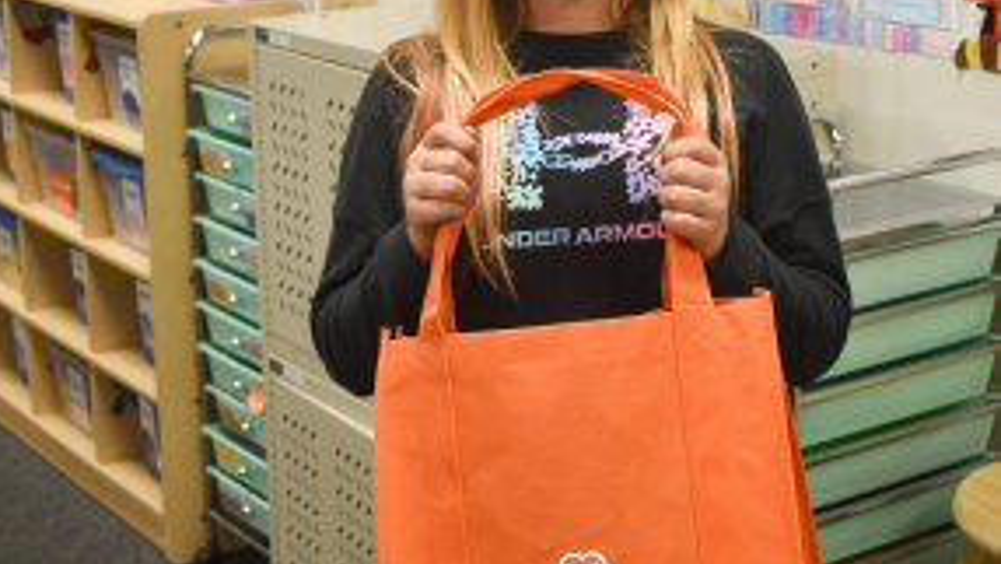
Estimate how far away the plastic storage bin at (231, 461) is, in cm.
284.2
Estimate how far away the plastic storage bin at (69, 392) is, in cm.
340.8
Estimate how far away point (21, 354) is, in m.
3.61
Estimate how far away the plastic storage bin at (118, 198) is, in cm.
303.7
